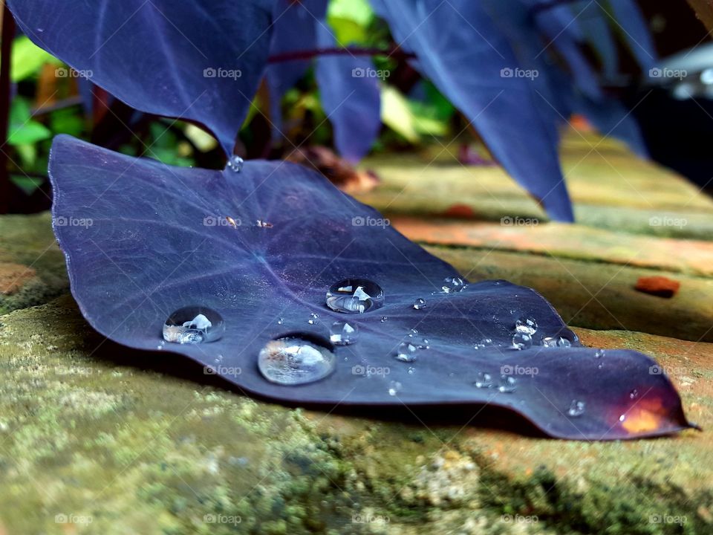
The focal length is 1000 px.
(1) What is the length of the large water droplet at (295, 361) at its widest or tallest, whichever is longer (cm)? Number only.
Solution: 1.4
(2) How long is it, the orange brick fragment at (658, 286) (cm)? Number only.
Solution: 1.0
